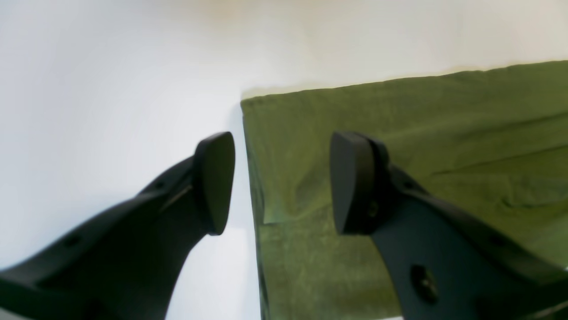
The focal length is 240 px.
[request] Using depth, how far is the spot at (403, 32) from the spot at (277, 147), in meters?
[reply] Roughly 0.159 m.
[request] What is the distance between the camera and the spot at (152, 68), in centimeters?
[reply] Roughly 20.0 cm.
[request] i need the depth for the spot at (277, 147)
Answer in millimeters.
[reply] Roughly 198 mm.
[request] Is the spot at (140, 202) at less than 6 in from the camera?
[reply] Yep.
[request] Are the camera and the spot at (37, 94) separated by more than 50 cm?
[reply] Nope.
